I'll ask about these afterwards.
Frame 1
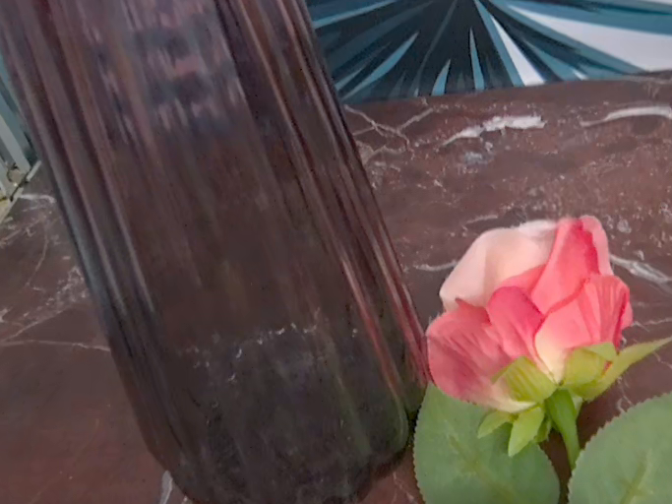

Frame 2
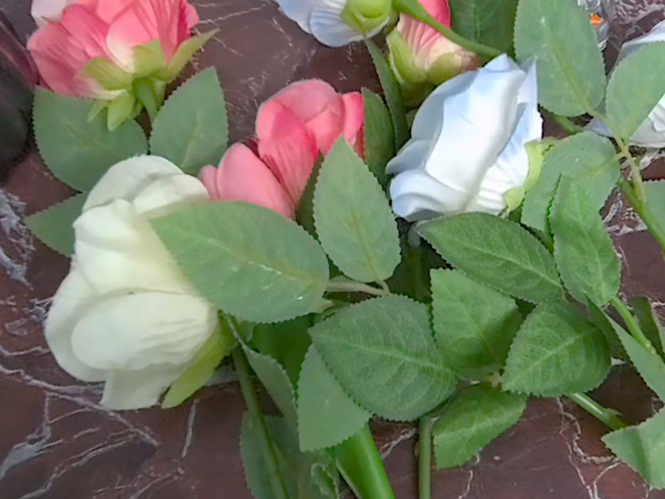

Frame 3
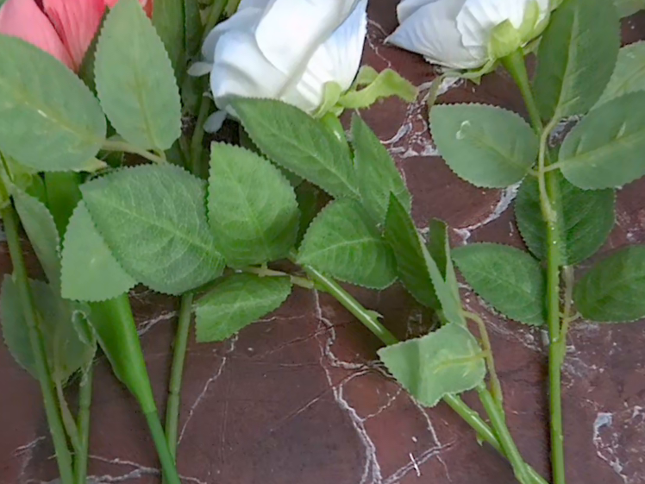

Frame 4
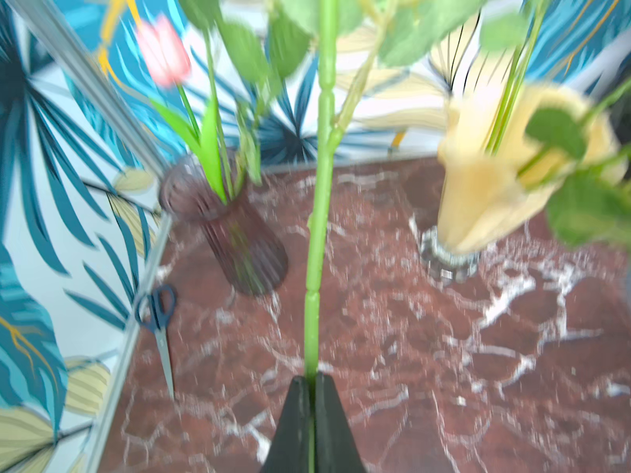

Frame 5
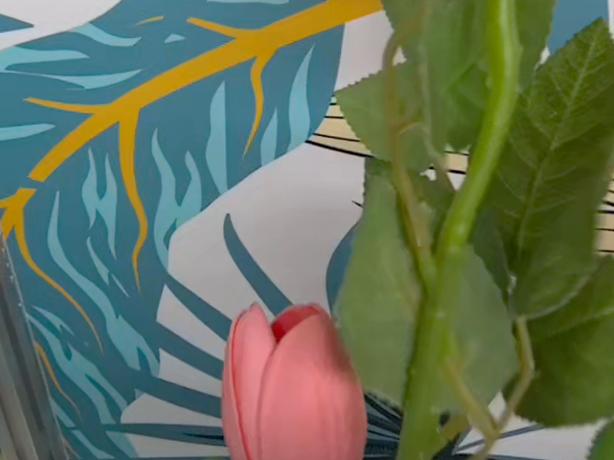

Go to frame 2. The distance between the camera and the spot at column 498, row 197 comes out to 250 millimeters.
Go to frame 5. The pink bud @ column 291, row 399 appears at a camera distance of 147 millimeters.
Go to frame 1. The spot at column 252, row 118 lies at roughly 157 millimeters from the camera.
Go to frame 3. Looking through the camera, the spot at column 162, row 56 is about 223 millimeters away.
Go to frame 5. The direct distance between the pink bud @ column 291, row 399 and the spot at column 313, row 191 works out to 232 millimeters.
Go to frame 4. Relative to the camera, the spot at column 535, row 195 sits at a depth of 216 millimeters.
